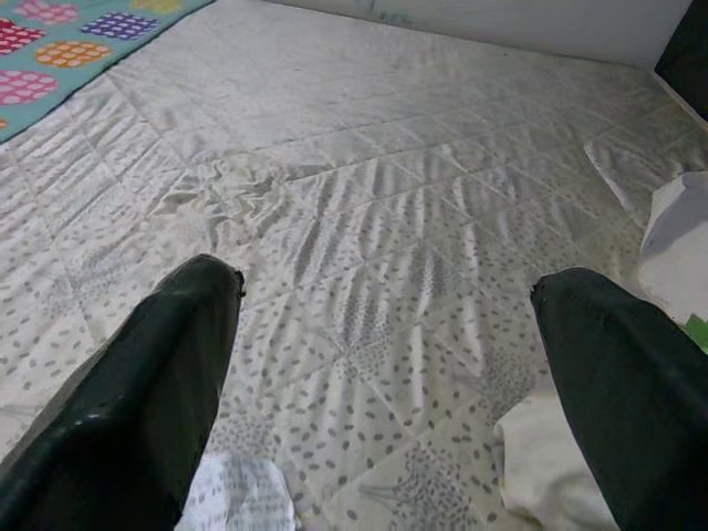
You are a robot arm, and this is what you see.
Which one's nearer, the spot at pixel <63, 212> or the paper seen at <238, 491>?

the paper seen at <238, 491>

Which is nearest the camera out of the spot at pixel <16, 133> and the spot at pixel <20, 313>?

the spot at pixel <20, 313>

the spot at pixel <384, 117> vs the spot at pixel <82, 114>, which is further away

the spot at pixel <384, 117>

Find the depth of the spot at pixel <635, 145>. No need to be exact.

around 90 cm

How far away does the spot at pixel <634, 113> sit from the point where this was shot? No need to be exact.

around 102 cm

